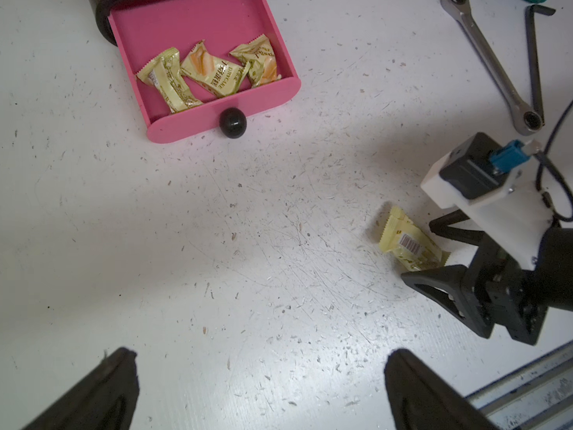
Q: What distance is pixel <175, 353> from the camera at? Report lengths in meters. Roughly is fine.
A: 0.25 meters.
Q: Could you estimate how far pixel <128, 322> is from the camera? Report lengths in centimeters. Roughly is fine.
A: 25 centimeters.
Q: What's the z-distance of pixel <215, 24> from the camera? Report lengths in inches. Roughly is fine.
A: 13 inches.
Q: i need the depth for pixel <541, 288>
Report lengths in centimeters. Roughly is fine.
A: 22 centimeters.
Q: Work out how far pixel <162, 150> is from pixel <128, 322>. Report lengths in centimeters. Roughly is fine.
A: 17 centimeters.
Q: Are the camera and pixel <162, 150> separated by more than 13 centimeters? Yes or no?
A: Yes.
